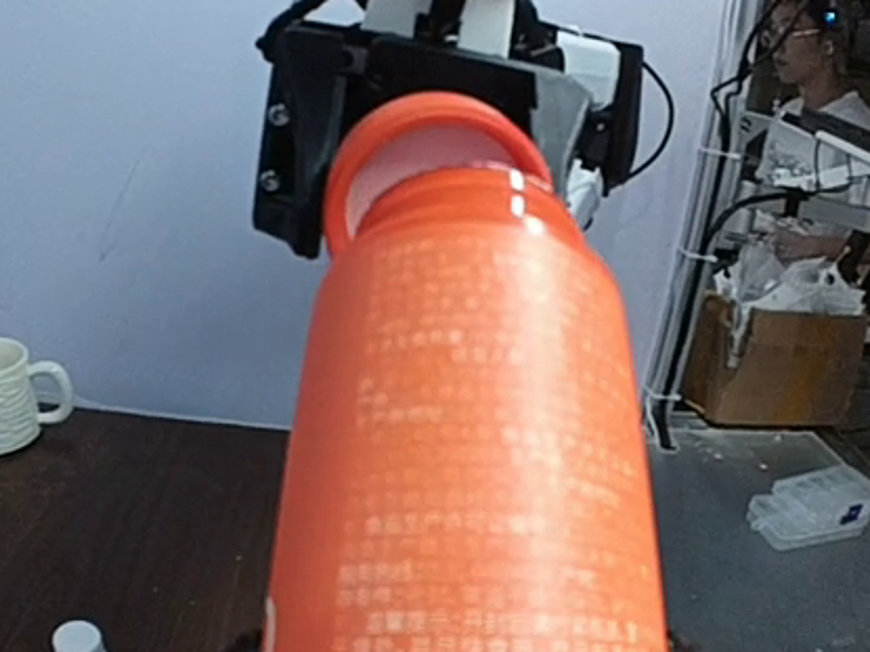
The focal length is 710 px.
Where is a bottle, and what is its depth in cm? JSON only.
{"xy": [466, 625], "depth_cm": 6.2}
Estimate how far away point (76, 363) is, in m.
0.727
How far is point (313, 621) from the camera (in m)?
0.067
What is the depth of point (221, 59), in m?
0.648
